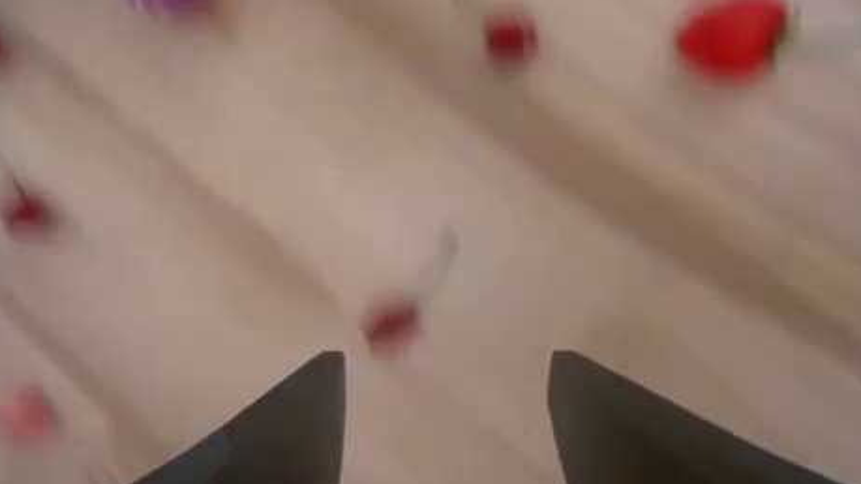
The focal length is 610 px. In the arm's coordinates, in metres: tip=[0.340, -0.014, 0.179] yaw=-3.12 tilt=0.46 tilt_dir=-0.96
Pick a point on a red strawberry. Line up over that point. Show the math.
Red strawberry: at (734, 30)
Going straight down, the gripper lands at: (523, 312)
Offset right in the image ≈ 0.089 m
Offset up in the image ≈ 0.121 m
Image right, in the arm's axes = (cos(yaw), sin(yaw)) = (cos(-3.12), sin(-3.12)) = (-1.000, -0.022)
Image up, in the arm's axes = (-sin(yaw), cos(yaw)) = (0.022, -1.000)
Move = offset right × image right + offset up × image up = 0.089 × (-1.000, -0.022) + 0.121 × (0.022, -1.000) = (-0.086, -0.123) m
Target = tip + move = (0.340, -0.014) + (-0.086, -0.123) = (0.254, -0.137) m
Distance to move = √((-0.086)² + (-0.123)²) = 0.150 m
Lined up to begin with (within 0.02 m)? 0.150 ≥ 0.02, so no
